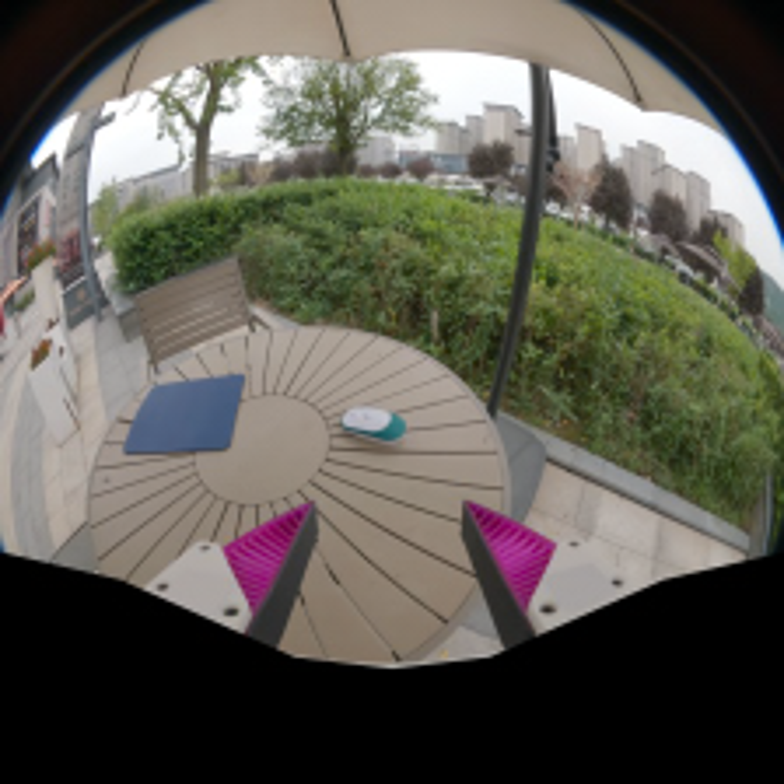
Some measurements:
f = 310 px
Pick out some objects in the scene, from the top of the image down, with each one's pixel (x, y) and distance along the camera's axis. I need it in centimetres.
- brown wooden chair: [190, 309], 96.5 cm
- blue mouse pad: [197, 414], 49.0 cm
- white and teal mouse: [365, 421], 47.9 cm

